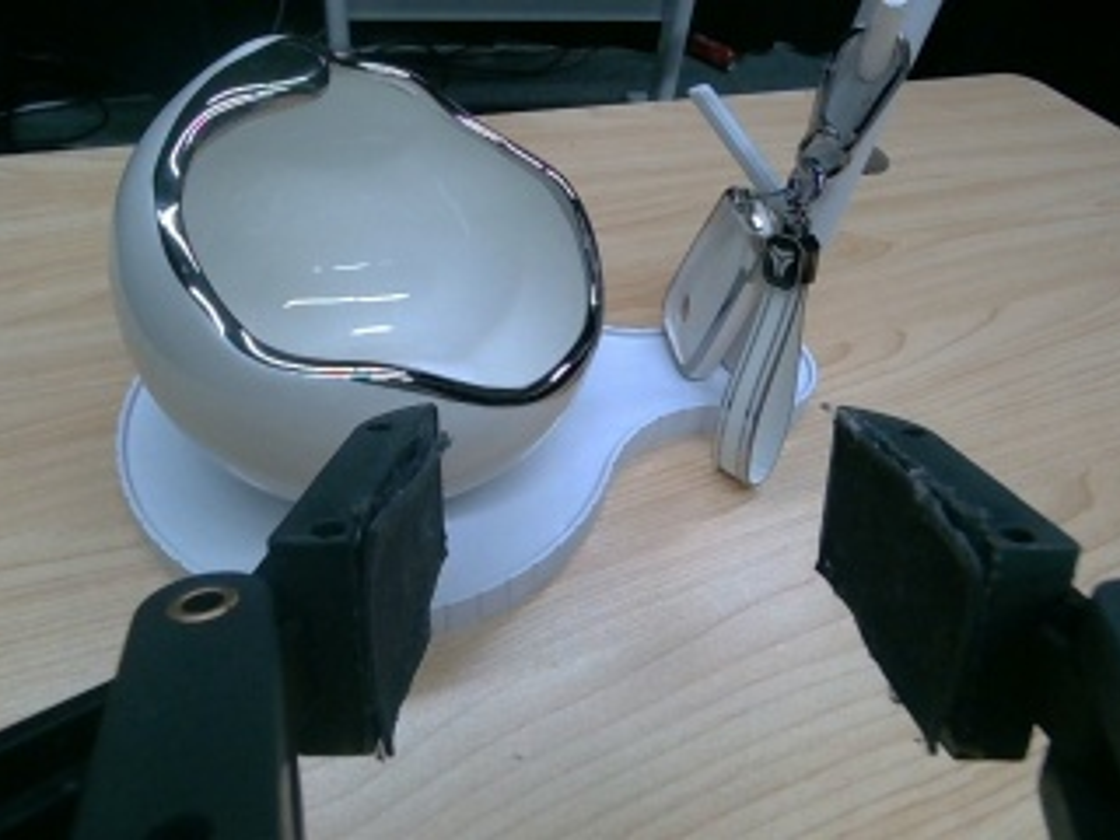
### Estimate the camera's range to the white egg-shaped bowl. Report lengths in centimetres.
25.9

### 20 centimetres of clearance, enough for the white egg-shaped bowl? Reply YES or NO.
YES.

